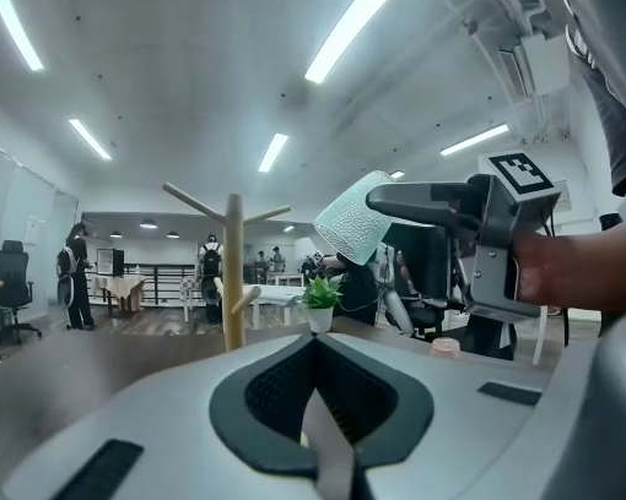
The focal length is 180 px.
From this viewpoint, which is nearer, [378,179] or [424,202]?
[424,202]

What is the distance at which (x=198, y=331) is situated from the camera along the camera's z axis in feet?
7.47

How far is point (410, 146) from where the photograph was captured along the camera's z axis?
3.38 metres

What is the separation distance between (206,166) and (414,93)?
444.5 centimetres

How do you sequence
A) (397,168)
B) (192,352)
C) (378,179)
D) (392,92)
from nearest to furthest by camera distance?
(378,179), (192,352), (392,92), (397,168)

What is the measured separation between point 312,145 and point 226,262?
4119 mm

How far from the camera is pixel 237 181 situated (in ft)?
13.86

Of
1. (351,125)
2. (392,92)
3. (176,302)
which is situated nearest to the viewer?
(392,92)

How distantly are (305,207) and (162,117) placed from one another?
3.98 meters

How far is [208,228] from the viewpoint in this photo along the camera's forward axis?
5.09 metres

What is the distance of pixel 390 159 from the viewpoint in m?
3.93

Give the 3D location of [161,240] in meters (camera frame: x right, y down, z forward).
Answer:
(-4.517, -0.256, 4.598)

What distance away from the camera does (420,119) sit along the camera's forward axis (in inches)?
102.76

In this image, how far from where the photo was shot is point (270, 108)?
2.65 meters

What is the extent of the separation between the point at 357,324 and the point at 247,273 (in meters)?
5.24

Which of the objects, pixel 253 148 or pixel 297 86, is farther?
pixel 253 148

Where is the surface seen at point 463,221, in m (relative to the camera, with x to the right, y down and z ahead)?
(0.134, -0.025, 0.138)

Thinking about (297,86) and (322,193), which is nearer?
(297,86)

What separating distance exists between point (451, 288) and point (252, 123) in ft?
12.81

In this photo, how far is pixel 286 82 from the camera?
215.8cm

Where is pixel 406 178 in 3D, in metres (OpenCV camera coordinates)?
(2.590, -1.969, 4.603)

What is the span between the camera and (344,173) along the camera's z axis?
15.301ft

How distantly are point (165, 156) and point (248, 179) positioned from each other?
212.6 centimetres
